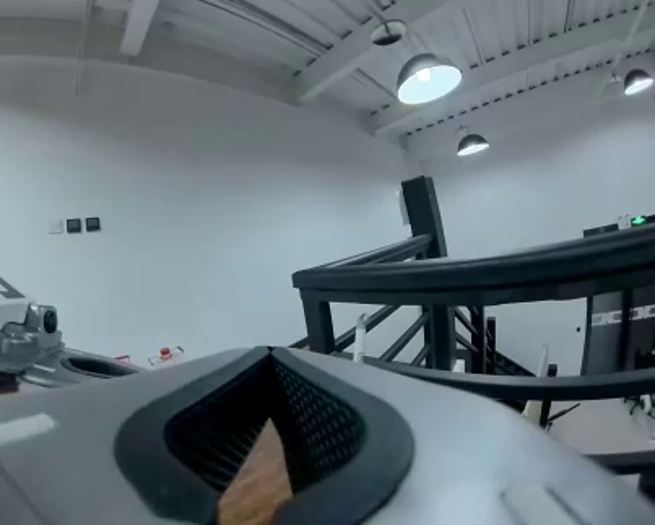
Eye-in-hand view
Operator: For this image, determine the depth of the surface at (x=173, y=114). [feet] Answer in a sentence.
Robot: From the viewpoint of this photo, the surface at (x=173, y=114) is 4.7 feet away.
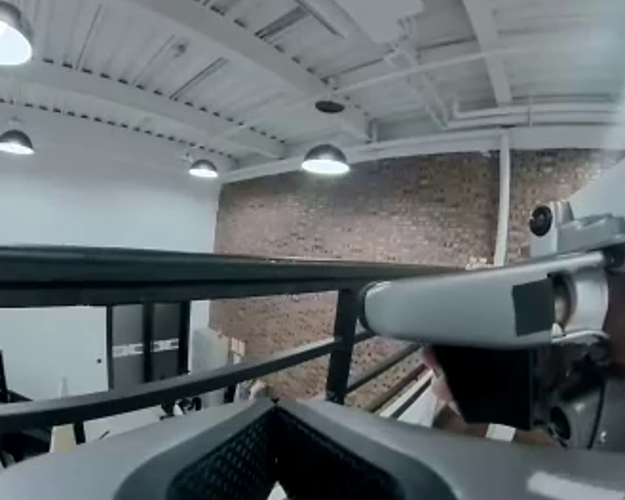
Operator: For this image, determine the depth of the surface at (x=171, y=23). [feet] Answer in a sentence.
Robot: From the viewpoint of this photo, the surface at (x=171, y=23) is 5.7 feet away.
